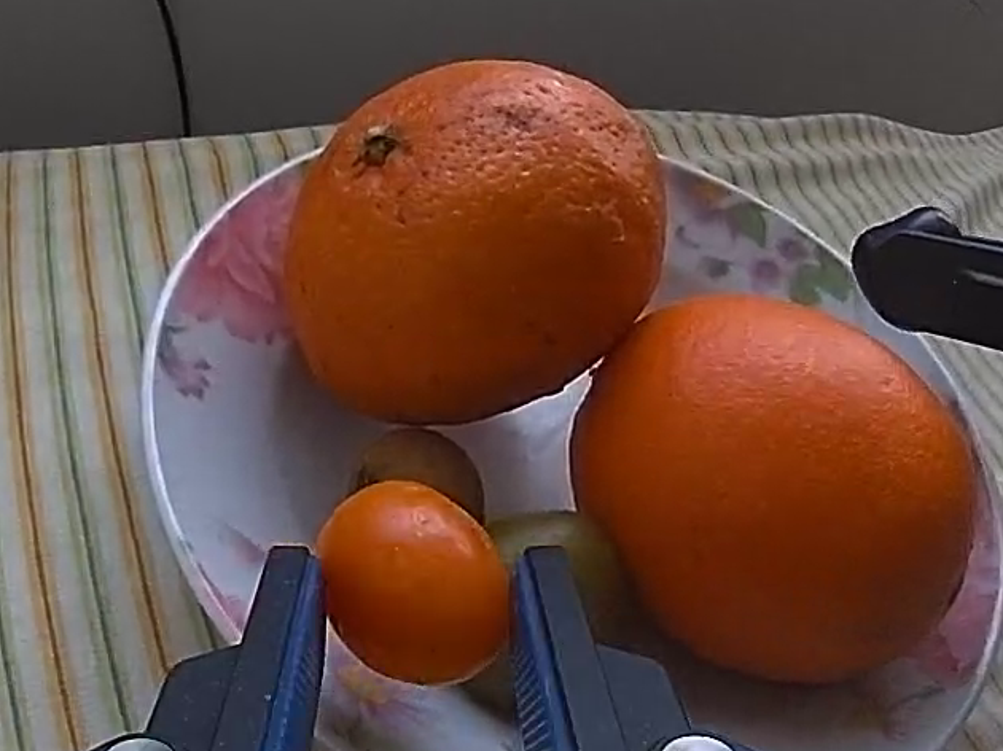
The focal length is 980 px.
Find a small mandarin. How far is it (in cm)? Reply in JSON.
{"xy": [411, 578], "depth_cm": 12.1}
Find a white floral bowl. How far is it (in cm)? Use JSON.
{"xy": [199, 446], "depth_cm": 16.0}
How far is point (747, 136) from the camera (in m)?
0.326
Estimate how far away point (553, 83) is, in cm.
16.6
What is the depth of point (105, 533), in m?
0.176
